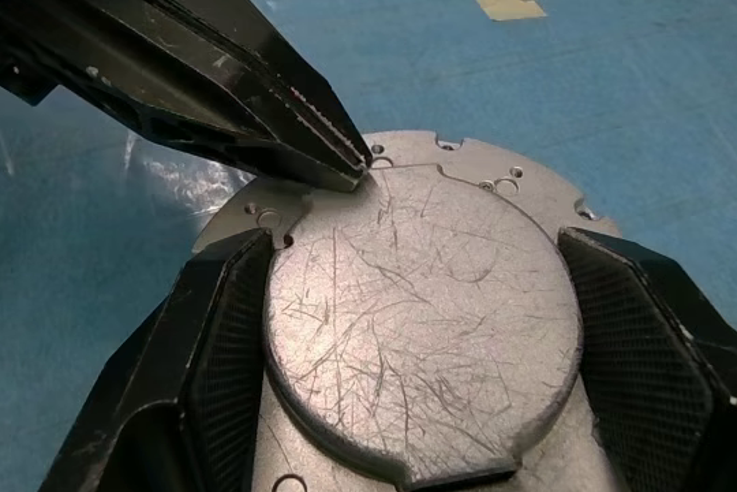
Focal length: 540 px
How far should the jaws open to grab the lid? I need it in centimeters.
Approx. 5.0 cm

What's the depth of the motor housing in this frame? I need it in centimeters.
Approx. 11.8 cm

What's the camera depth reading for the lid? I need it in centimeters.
Approx. 8.8 cm

